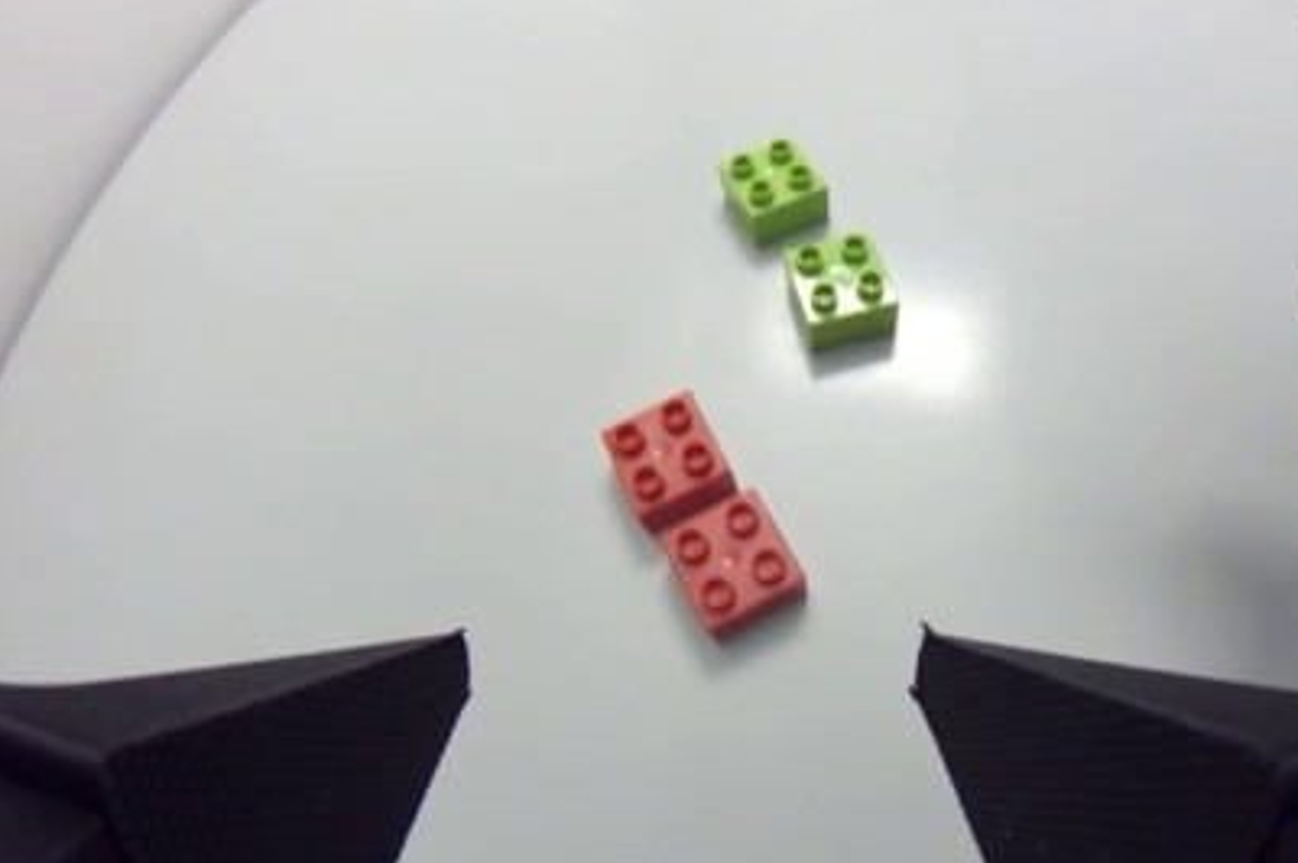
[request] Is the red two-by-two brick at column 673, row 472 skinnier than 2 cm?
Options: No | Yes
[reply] No
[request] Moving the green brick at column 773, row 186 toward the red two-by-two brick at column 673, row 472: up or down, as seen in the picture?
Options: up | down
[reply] down
